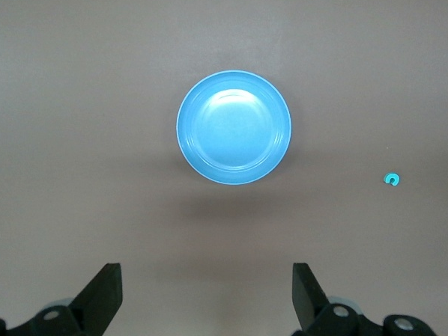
<question>Forward distance along the gripper's pointing direction, fingertips to the blue plate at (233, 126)? Roughly is fine. Use a full sentence.</question>
<answer>To be level with the blue plate, the gripper must still advance 14 in.</answer>
<question>Does the blue plate lie left or right of the jaws? Use a full sentence.</question>
<answer>Measured against the claw, the blue plate lies right.</answer>
